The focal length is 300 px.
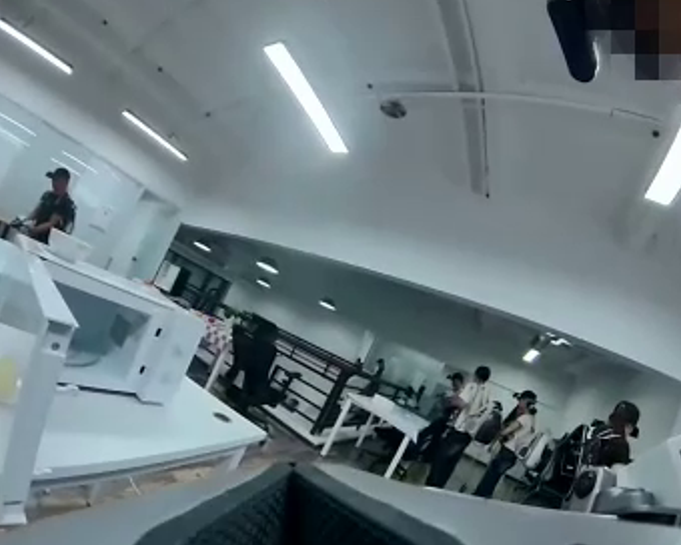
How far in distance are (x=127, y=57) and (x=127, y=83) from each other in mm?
637

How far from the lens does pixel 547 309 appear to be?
291.2cm

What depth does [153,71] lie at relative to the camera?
12.169ft

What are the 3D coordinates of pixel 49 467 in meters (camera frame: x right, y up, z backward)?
(-0.407, -0.268, -0.251)

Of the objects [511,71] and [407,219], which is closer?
[511,71]

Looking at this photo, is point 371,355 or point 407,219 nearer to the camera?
point 407,219

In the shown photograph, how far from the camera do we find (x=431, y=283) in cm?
341.3

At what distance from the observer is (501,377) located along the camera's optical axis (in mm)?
4641

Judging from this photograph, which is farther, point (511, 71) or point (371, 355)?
point (371, 355)

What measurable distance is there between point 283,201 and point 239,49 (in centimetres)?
214.9

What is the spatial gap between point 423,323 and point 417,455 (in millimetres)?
2176

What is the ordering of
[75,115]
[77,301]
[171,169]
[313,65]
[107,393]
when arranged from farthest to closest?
[171,169]
[75,115]
[313,65]
[77,301]
[107,393]

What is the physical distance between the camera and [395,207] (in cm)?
385.6

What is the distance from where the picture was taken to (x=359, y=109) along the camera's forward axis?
3361 mm

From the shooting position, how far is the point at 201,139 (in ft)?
17.117

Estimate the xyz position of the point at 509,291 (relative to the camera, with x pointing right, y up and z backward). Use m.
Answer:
(1.808, -0.164, -3.101)

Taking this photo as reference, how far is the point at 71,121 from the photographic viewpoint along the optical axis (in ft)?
11.460

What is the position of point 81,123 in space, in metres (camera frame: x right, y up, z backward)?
(-4.005, 2.600, -3.642)

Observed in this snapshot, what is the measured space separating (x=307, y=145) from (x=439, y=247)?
243.4cm

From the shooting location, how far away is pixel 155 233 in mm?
5095

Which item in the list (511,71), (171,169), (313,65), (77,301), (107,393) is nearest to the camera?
(107,393)

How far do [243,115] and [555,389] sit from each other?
6590 mm

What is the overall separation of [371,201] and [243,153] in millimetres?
2712
